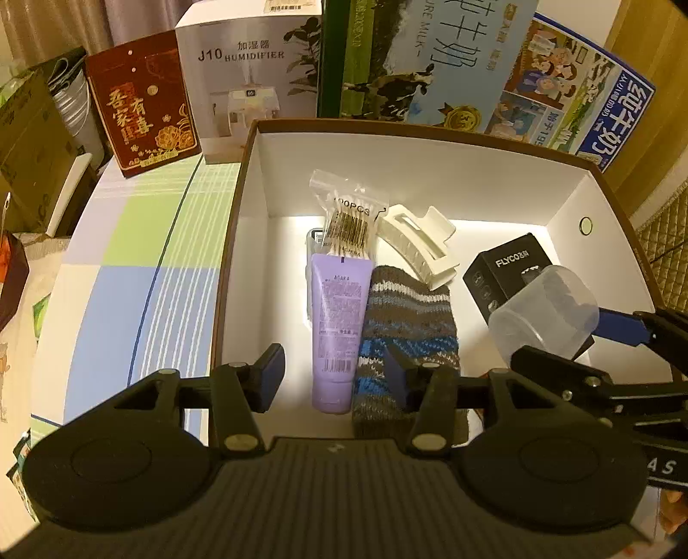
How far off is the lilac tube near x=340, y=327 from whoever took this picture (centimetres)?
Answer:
About 21.9 cm from the camera.
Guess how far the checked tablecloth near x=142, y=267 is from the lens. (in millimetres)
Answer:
It's about 275 mm away.
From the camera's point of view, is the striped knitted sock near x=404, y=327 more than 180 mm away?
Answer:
Yes.
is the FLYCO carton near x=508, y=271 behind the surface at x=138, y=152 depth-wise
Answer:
No.
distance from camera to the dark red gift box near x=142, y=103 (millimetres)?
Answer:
Its depth is about 261 mm.
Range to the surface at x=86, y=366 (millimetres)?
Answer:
Estimated at 220 mm.
